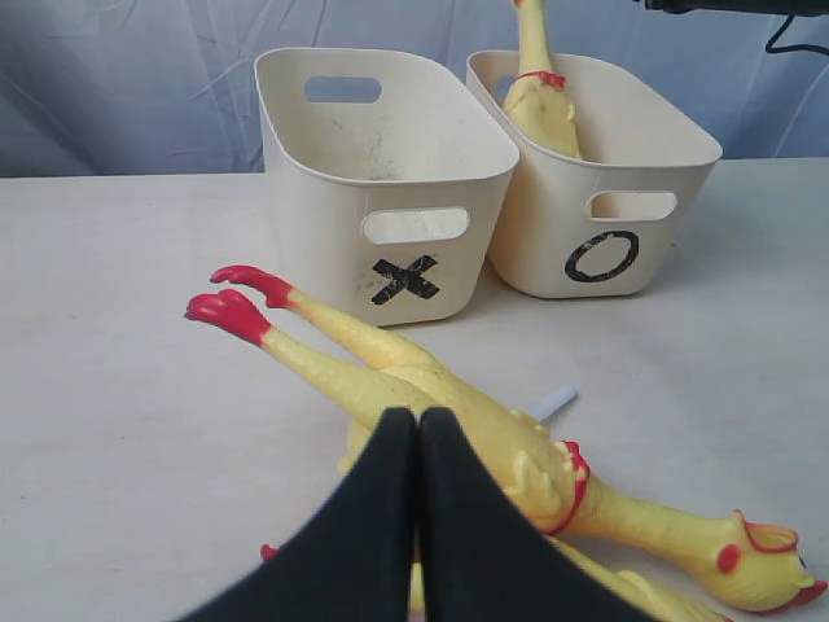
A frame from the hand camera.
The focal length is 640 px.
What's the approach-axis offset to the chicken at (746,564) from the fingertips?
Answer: 16.7 centimeters
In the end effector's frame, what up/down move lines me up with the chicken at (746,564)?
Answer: down: 18.9 centimeters
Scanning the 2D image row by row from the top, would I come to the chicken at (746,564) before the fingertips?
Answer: no
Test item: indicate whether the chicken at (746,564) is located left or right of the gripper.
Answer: right
